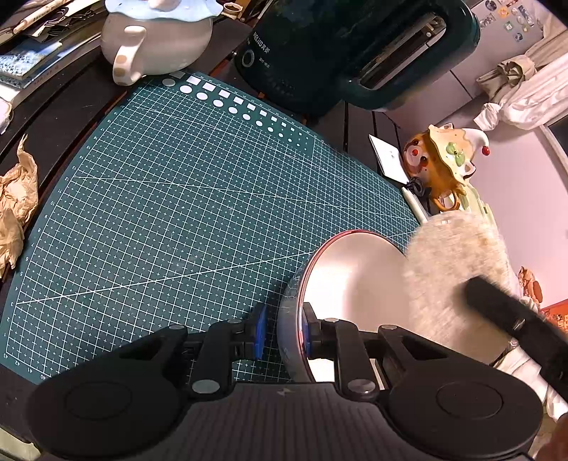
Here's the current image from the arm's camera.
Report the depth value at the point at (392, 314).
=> 158 millimeters from the camera.
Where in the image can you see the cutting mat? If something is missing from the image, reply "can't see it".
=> (185, 199)
